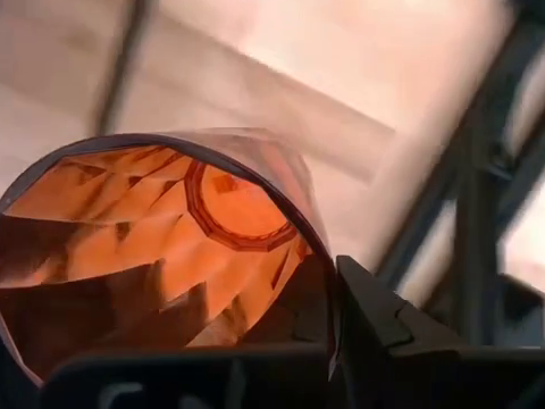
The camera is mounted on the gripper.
the point at [420, 58] z-depth (millimetres):
257
3D distance between the point at [432, 103] and the point at [420, 58] (millimetres):
34
the point at [432, 103] camera depth (millimetres):
265
d_depth(the point at [293, 69], the point at [320, 325]) (millimetres):
200
Euclidean the point at [320, 325]–the point at [341, 119] (millimetres):
228
